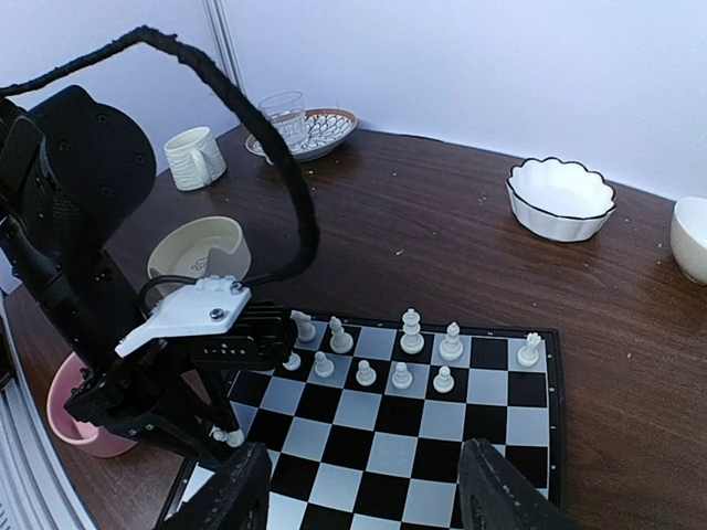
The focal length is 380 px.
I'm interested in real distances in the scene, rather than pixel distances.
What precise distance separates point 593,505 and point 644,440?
0.233 feet

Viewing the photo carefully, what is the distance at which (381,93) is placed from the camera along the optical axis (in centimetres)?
65.3

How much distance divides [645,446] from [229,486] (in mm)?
305

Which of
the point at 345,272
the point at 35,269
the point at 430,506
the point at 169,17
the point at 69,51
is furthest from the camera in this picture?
the point at 169,17

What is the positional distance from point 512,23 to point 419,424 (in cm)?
54.0

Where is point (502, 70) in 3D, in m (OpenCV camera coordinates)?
(0.222, -0.299, 0.502)

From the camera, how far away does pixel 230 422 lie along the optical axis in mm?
239

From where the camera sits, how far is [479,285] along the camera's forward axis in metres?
0.36

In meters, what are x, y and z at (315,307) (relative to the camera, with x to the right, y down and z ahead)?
(-0.044, 0.046, 0.375)

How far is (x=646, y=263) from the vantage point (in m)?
0.35

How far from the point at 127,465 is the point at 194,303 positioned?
8.54 inches

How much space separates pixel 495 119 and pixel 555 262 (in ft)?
0.99

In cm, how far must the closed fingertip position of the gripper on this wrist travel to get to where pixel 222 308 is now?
11.0

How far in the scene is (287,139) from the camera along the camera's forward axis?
0.64m

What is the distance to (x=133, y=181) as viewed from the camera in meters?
0.14

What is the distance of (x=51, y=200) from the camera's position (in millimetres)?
114

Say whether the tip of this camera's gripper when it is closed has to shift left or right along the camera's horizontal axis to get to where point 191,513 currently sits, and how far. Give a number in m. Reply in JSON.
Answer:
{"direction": "left", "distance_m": 0.034}

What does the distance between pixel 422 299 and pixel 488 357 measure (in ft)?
0.32

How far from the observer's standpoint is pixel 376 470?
230 millimetres

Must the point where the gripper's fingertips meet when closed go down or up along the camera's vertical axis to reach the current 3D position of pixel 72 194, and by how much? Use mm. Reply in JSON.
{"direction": "up", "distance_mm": 80}

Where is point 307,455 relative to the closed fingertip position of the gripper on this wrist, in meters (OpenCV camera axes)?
(-0.039, 0.085, 0.152)

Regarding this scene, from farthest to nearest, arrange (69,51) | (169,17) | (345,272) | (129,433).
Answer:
1. (169,17)
2. (69,51)
3. (345,272)
4. (129,433)

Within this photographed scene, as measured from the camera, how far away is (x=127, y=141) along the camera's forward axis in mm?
141

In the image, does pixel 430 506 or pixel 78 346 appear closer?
pixel 78 346

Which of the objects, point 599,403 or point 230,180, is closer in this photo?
point 599,403

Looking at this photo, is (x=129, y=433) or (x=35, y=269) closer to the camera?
(x=35, y=269)

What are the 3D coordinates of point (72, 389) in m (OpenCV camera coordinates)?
(-0.287, 0.127, 0.284)
